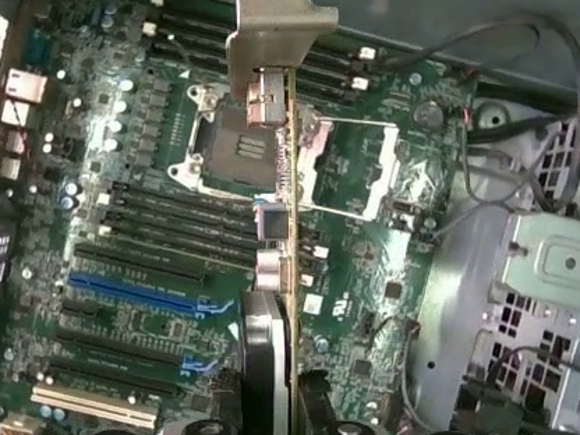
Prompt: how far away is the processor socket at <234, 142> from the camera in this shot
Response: 37.6 centimetres

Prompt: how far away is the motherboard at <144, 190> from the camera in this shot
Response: 36.8 centimetres

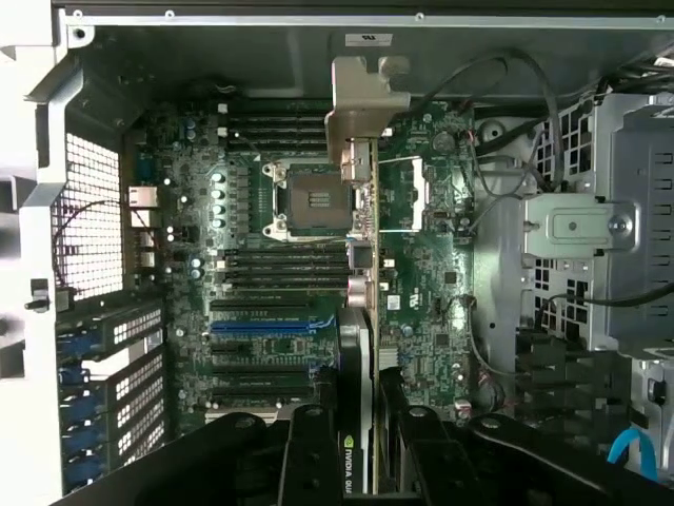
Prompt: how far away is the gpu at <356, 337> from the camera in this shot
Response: 14.6 centimetres

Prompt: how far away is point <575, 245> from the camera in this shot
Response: 30.9 centimetres

